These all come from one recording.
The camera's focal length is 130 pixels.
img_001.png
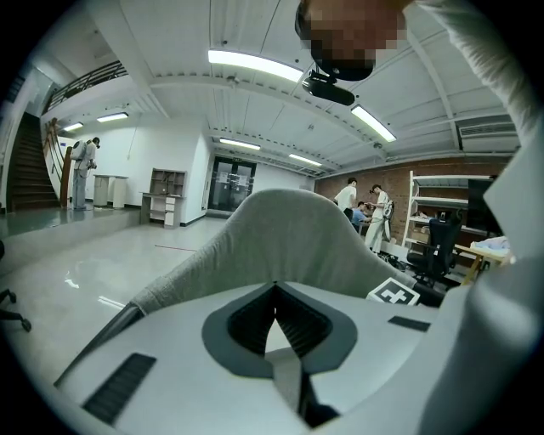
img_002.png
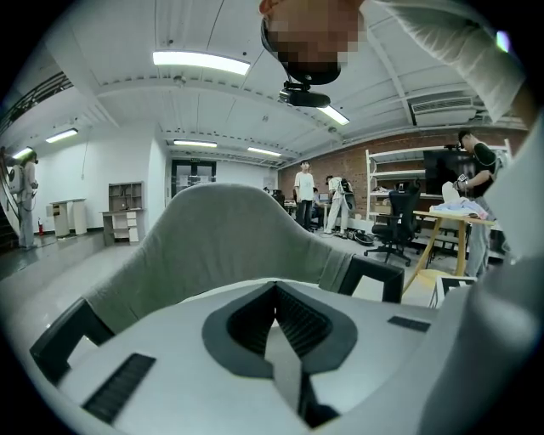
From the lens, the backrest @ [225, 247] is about 1 ft away.
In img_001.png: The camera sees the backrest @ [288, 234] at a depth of 1 ft.
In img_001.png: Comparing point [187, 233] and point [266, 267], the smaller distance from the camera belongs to point [266, 267].
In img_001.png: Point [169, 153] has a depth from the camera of 8 ft.
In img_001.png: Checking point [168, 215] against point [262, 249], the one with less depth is point [262, 249].
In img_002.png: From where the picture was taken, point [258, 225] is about 1 ft away.
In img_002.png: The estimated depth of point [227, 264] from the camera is 1 ft.
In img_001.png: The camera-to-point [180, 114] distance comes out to 8 ft.
